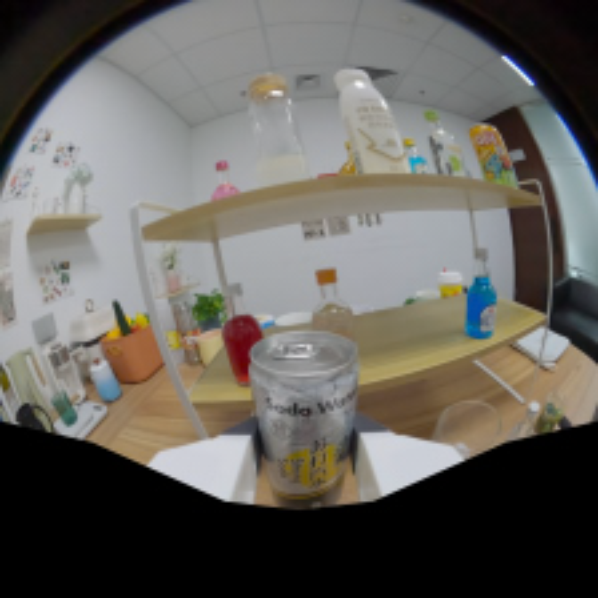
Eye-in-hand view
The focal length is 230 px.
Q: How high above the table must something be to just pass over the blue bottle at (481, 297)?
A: 0.242 m
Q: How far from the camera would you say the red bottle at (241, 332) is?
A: 0.202 m
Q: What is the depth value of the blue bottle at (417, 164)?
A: 0.249 m
